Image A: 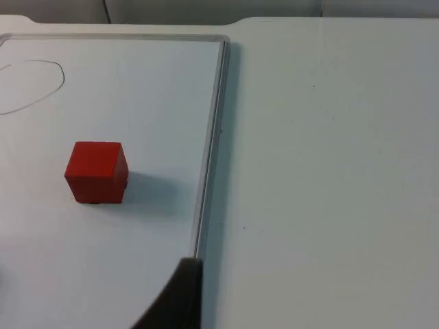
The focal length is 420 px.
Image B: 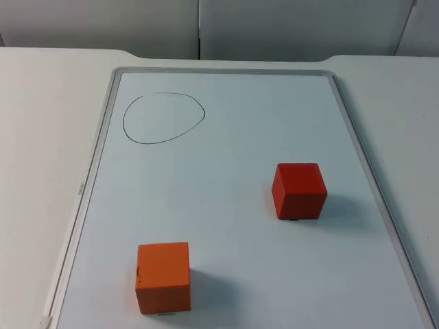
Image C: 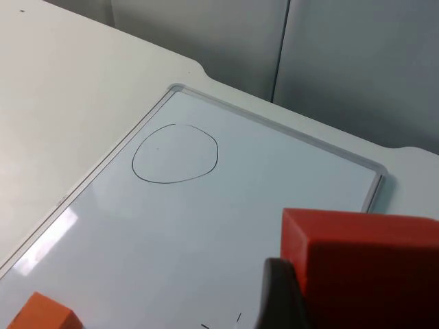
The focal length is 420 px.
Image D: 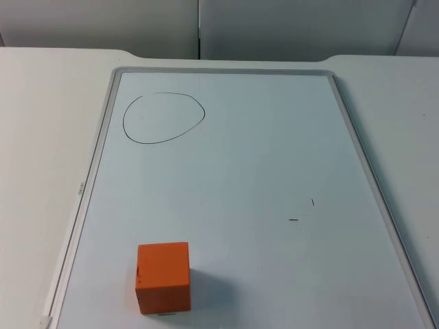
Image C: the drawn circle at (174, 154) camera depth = 65.2 cm
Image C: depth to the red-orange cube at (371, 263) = 9.5 cm
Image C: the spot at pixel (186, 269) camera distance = 53.5 cm
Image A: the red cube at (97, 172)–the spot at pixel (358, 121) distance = 33.0 cm
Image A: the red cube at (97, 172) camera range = 43.2 cm
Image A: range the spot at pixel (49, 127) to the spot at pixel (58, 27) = 26.8 cm
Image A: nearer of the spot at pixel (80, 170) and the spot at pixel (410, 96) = the spot at pixel (80, 170)
